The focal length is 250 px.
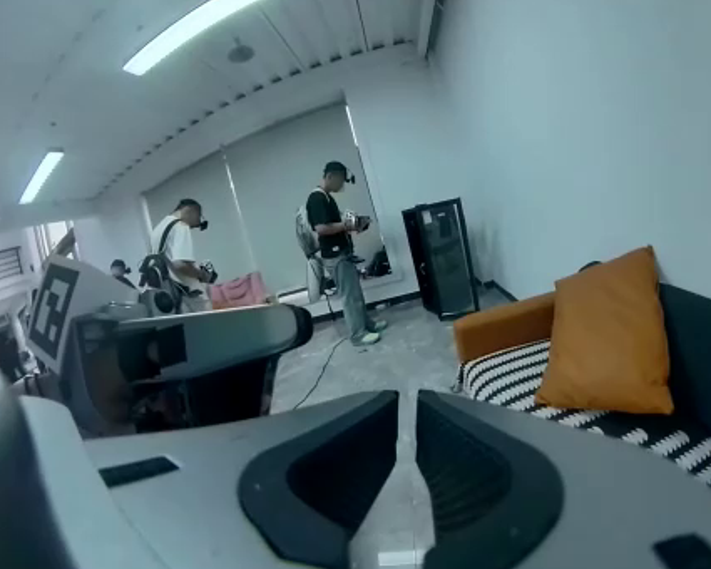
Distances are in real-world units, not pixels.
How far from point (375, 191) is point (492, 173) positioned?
1343 mm

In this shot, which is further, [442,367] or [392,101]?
[392,101]

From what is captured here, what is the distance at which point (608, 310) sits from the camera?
0.51m

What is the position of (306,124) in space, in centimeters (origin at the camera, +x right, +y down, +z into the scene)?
(-65.6, -190.1, 277.4)

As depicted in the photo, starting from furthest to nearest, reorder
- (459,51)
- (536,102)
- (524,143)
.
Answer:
(459,51) → (524,143) → (536,102)

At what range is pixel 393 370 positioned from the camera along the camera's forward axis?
5.824ft

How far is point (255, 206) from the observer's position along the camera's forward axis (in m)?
3.19

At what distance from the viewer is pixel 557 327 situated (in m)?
0.67

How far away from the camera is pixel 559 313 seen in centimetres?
68.9

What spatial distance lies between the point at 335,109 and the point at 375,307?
2431mm

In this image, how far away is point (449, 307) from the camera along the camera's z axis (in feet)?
7.02

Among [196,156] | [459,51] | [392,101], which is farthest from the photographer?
[196,156]

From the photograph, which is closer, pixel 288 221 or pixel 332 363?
pixel 332 363

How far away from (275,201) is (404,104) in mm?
1925

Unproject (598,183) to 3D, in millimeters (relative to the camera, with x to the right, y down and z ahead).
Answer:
(937, -401, 659)

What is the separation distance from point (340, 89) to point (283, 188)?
1342 mm

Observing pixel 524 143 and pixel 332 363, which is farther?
pixel 332 363

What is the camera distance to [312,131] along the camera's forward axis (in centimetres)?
278.6

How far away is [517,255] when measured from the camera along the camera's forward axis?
5.460 ft

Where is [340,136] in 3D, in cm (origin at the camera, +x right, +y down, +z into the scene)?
(-23.5, -173.0, 273.9)

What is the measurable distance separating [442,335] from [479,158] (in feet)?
5.22

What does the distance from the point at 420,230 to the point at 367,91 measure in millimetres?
1784

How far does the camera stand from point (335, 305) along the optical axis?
124.18 inches
